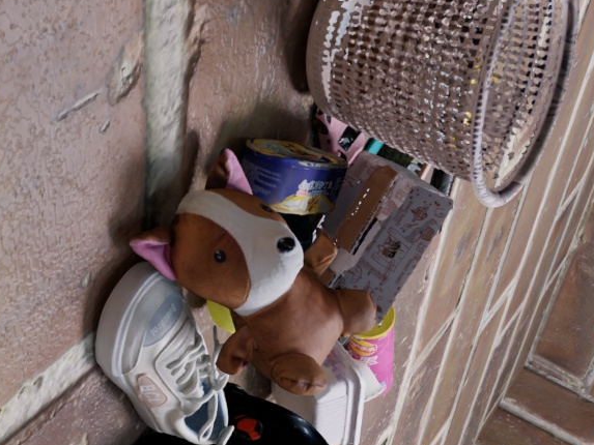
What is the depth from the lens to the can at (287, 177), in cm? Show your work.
Opposite edges: (242, 168), (347, 168)
Physical size across the line of sight ≈ 9.6 cm
Apparent size = 347 - 242 = 105 px
Focal length ≈ 950 px
Depth = focal length · physical size / apparent size = 950 · 9.6 / 105 = 86.9 cm
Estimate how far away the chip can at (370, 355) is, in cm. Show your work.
Opposite edges: (389, 310), (386, 392)
Physical size across the line of sight ≈ 12.1 cm
Apparent size = √((389 - 386)² + (392 - 310)²) = 82 px
Depth = focal length · physical size / apparent size = 950 · 12.1 / 82 = 140.2 cm
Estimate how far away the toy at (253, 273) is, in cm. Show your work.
Opposite edges: (162, 226), (322, 391)
Physical size across the line of sight ≈ 18.6 cm
Apparent size = √((322 - 162)² + (391 - 226)²) = 230 px
Depth = focal length · physical size / apparent size = 950 · 18.6 / 230 = 76.8 cm
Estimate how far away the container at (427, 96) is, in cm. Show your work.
Opposite edges: (359, 99), (475, 99)
Physical size across the line of sight ≈ 12.7 cm
Apparent size = 475 - 359 = 116 px
Depth = focal length · physical size / apparent size = 950 · 12.7 / 116 = 104.0 cm
